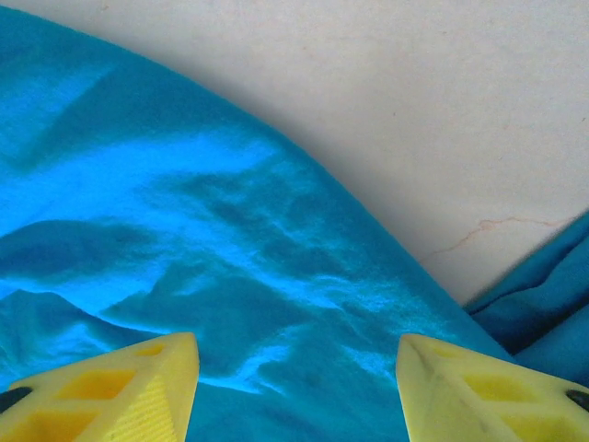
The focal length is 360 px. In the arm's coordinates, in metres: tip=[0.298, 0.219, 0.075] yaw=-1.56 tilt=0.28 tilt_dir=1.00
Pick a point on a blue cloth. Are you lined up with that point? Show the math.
Blue cloth: at (162, 214)
Going straight down, the gripper lands at: (328, 267)
Error right in the picture ≈ -0.072 m
Error up in the picture ≈ 0.016 m
Picture right, in the arm's axes = (cos(yaw), sin(yaw)) = (cos(-1.56), sin(-1.56)) = (0.011, -1.000)
Picture up, in the arm's axes = (-sin(yaw), cos(yaw)) = (1.000, 0.011)
Move = error right × picture right + error up × picture up = -0.072 × (0.011, -1.000) + 0.016 × (1.000, 0.011) = (0.015, 0.072) m
Target = tip + move = (0.298, 0.219) + (0.015, 0.072) = (0.313, 0.291) m
Length of the move = √(0.015² + 0.072²) = 0.074 m
Lined up (within 0.02 m)? 0.074 ≥ 0.02, so no
